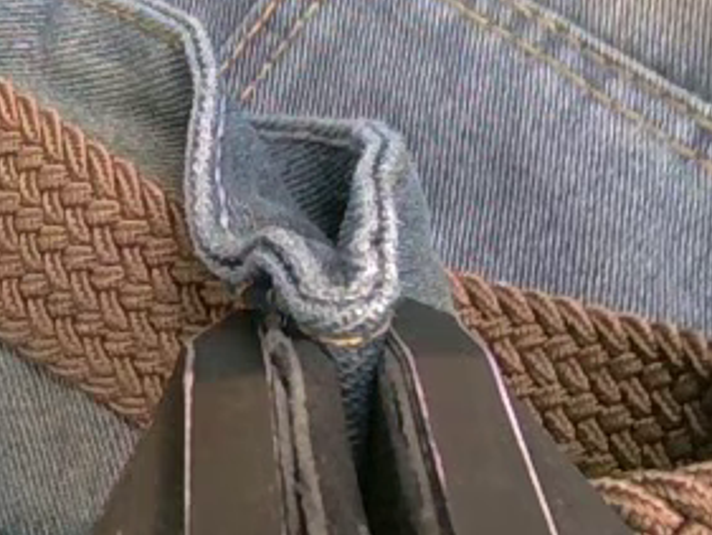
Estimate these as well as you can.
At what distance from the camera does the spot at pixel x=482, y=90 appear (cm)? Reply in plain English. -> 14.1cm or so.
The spot at pixel x=548, y=335 is how far from the camera (cm)? Reply in plain English. -> I'd say 10.8cm.
Nearer to camera: the spot at pixel x=703, y=384, or the spot at pixel x=518, y=49? Reply in plain English. -> The spot at pixel x=703, y=384, I think.
What distance separates the spot at pixel x=211, y=107 from the camera (cm)? Reply in plain English. -> Depth: 10.6cm.
